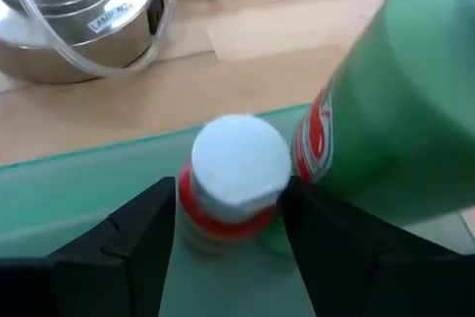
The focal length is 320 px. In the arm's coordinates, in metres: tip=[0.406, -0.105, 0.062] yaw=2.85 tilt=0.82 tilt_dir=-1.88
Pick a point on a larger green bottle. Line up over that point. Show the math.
Larger green bottle: pixel (424, 101)
Going straight down, the gripper lands at: (235, 192)
Gap right in the image ≈ 0.028 m
Gap up in the image ≈ 0.000 m
Image right, in the arm's axes = (cos(yaw), sin(yaw)) = (cos(2.85), sin(2.85)) = (-0.958, 0.287)
Image up, in the arm's axes = (-sin(yaw), cos(yaw)) = (-0.287, -0.958)
Move = gap right × image right + gap up × image up = 0.028 × (-0.958, 0.287) + 0.000 × (-0.287, -0.958) = (-0.027, 0.008) m
Goal = tip + move = (0.406, -0.105) + (-0.027, 0.008) = (0.379, -0.097) m
Length of the move = √((-0.027)² + 0.008²) = 0.028 m
Lined up already (within 0.02 m)? 0.028 ≥ 0.02, so no
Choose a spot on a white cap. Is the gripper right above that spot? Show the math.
White cap: pixel (235, 176)
Going straight down, the gripper lands at: (235, 192)
Gap right in the image ≈ -0.003 m
Gap up in the image ≈ -0.001 m
Image right, in the arm's axes = (cos(yaw), sin(yaw)) = (cos(2.85), sin(2.85)) = (-0.958, 0.287)
Image up, in the arm's axes = (-sin(yaw), cos(yaw)) = (-0.287, -0.958)
Move = gap right × image right + gap up × image up = -0.003 × (-0.958, 0.287) + (-0.001) × (-0.287, -0.958) = (0.003, 0.000) m
Goal = tip + move = (0.406, -0.105) + (0.003, 0.000) = (0.409, -0.105) m
Length of the move = √(0.003² + 0.000²) = 0.003 m
Lined up (within 0.02 m)? 0.003 < 0.02, so yes
